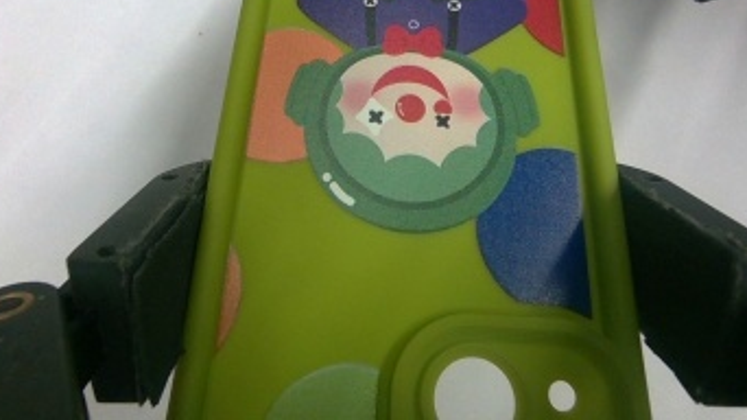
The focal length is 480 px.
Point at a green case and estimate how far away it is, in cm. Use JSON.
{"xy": [413, 294], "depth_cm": 7.5}
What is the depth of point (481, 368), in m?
0.16
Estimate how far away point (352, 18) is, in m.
0.09
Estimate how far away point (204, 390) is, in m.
0.07
